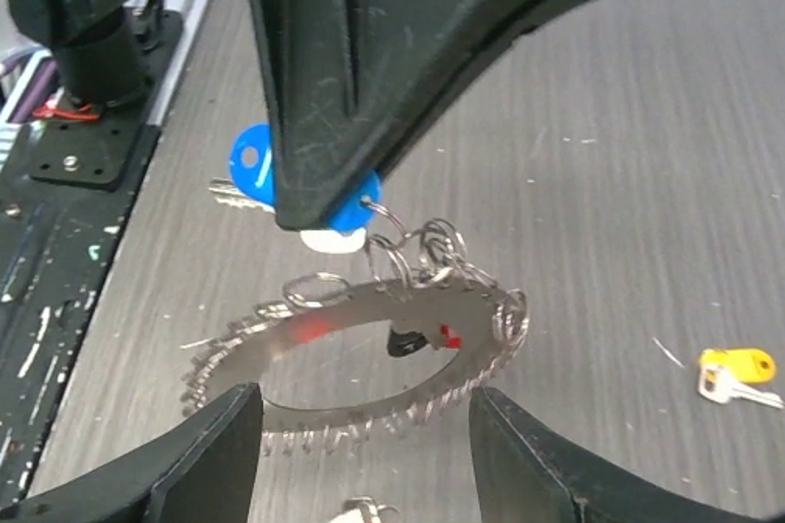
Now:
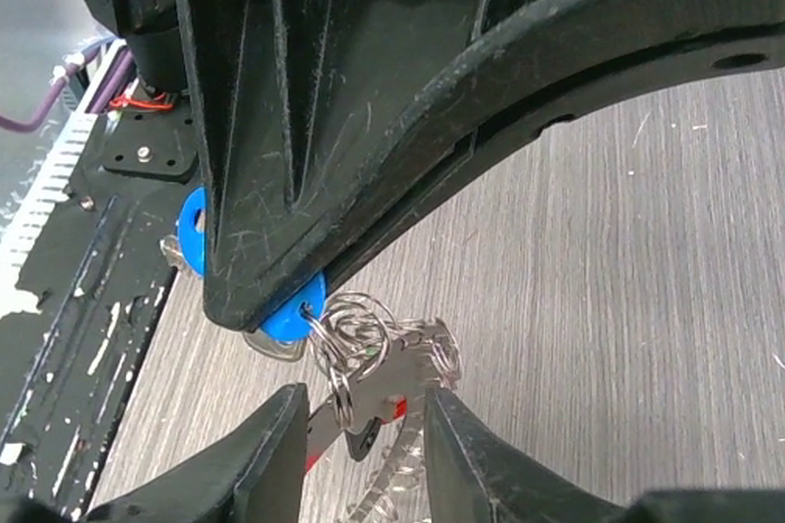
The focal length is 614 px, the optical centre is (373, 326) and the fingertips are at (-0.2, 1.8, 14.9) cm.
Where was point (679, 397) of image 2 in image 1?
[576, 378]
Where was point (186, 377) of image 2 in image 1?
[119, 376]
